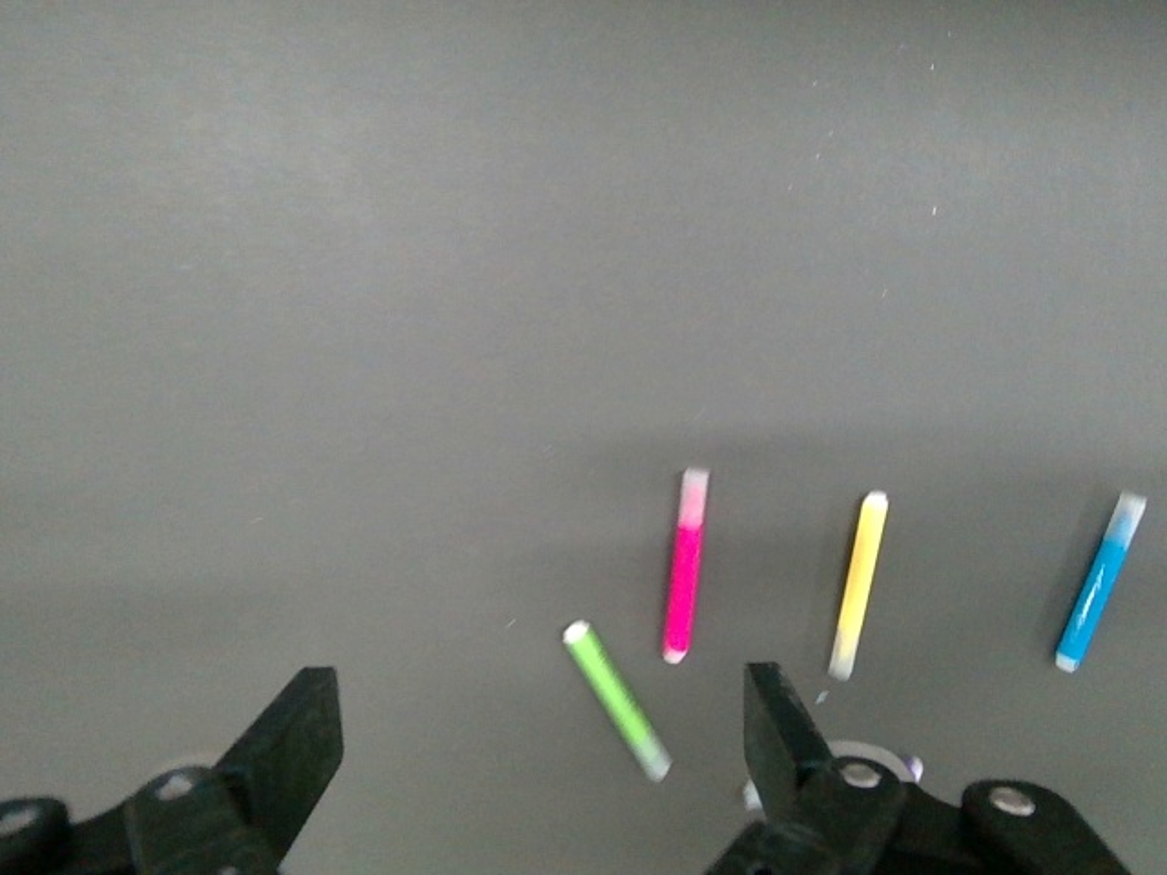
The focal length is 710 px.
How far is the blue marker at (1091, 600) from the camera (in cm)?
52.4
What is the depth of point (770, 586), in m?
0.490
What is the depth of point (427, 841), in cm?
51.3
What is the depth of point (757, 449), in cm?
46.6
